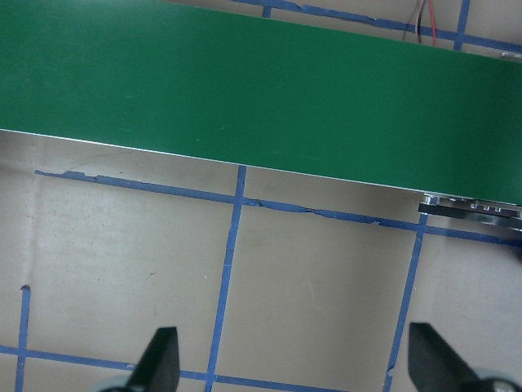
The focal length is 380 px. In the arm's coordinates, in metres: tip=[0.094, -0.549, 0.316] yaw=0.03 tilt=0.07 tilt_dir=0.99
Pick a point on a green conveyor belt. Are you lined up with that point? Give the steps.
Green conveyor belt: at (140, 73)
Going straight down, the gripper lands at: (263, 227)
Offset right in the image ~ -0.125 m
Offset up in the image ~ 0.172 m
Image right, in the arm's axes = (cos(yaw), sin(yaw)) = (cos(0.03), sin(0.03)) = (1.000, 0.030)
Image up, in the arm's axes = (-sin(yaw), cos(yaw)) = (-0.030, 1.000)
Move = offset right * image right + offset up * image up = -0.125 * (1.000, 0.030) + 0.172 * (-0.030, 1.000) = (-0.130, 0.168) m
Goal = tip + move = (0.094, -0.549) + (-0.130, 0.168) = (-0.036, -0.381) m
Distance to move = sqrt((-0.130)**2 + 0.168**2) = 0.212 m
Lined up (within 0.02 m)? 0.212 >= 0.02, so no
